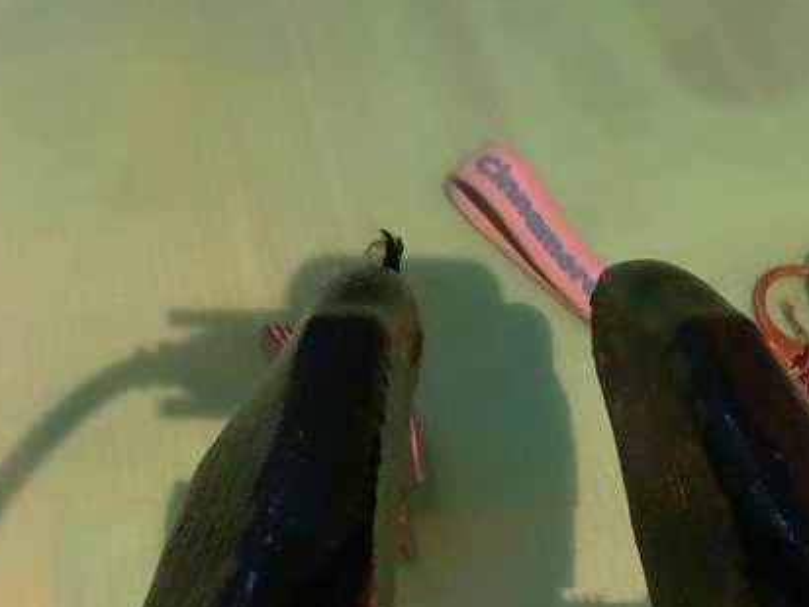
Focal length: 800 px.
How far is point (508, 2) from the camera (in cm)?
24.6
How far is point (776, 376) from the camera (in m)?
0.071
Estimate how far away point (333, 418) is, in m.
0.068
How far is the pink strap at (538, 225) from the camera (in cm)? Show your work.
Physical span ~ 1.7 cm
Edges: (508, 256), (557, 207)
Span in pixels = sqrt((557 - 508)**2 + (256 - 207)**2) = 69 px
Depth = focal length * physical span / span in pixels = 800 * 1.7 / 69 = 19.7 cm
